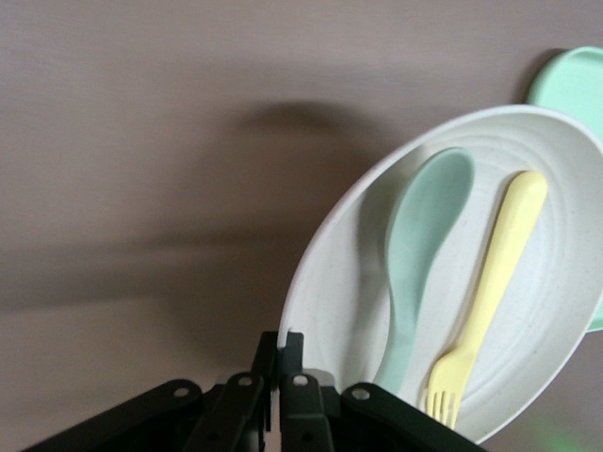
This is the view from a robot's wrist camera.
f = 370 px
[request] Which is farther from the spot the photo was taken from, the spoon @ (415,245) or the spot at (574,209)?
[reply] The spot at (574,209).
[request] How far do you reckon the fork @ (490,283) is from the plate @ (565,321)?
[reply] Approx. 5.8 cm.
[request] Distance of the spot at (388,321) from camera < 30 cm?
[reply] Yep.
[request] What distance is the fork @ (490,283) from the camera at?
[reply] Approx. 20.8 cm.
